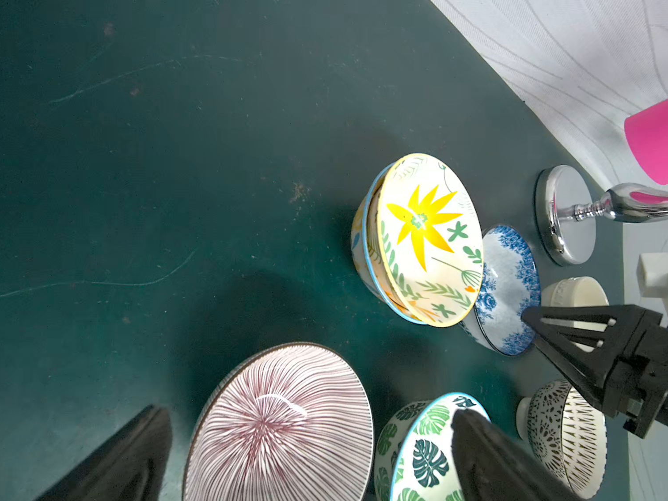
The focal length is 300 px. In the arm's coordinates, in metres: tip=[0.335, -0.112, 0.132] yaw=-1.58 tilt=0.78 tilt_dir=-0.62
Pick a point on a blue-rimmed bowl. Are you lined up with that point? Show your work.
Blue-rimmed bowl: pixel (508, 293)
Spot straight below the gripper: (221, 361)
Gap right in the image ~ 0.288 m
Gap up in the image ~ 0.046 m
Image right, in the arm's axes = (cos(yaw), sin(yaw)) = (cos(-1.58), sin(-1.58)) = (-0.009, -1.000)
Image up, in the arm's axes = (-sin(yaw), cos(yaw)) = (1.000, -0.009)
Move = gap right * image right + gap up * image up = 0.288 * (-0.009, -1.000) + 0.046 * (1.000, -0.009) = (0.043, -0.288) m
Goal = tip + move = (0.335, -0.112) + (0.043, -0.288) = (0.378, -0.400) m
Distance to move = sqrt(0.043**2 + (-0.288)**2) = 0.291 m
Lined up (within 0.02 m)? 0.291 >= 0.02, so no
